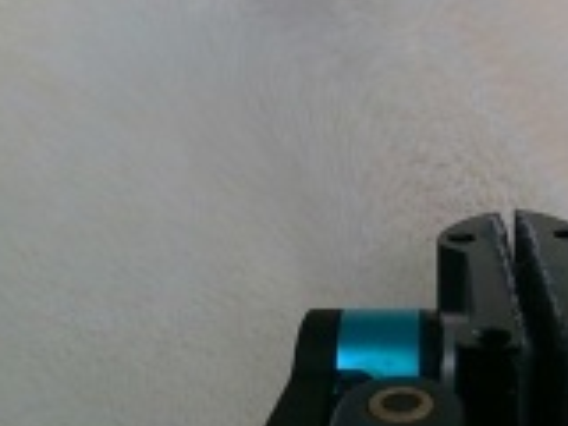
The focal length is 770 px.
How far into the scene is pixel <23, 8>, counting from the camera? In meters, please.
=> Approximately 0.21 meters
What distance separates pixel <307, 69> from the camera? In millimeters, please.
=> Approximately 187 millimeters
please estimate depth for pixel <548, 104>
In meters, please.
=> Approximately 0.17 meters
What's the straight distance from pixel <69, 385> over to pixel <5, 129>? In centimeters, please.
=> Approximately 7 centimeters
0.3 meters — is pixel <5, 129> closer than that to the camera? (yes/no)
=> Yes
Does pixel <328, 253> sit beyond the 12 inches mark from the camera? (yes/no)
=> No
